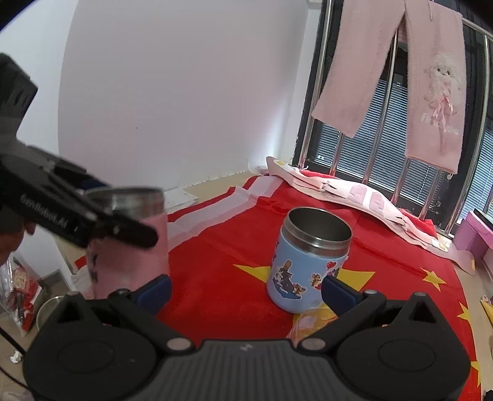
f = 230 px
Seen by the camera, which item is not farther left, the pink cup @ (134, 265) or the blue cup @ (310, 259)?
=> the blue cup
A curtain drawn across the picture starting from the right side would cover which first, the pink cup @ (134, 265) or the blue cup @ (310, 259)?
=> the blue cup
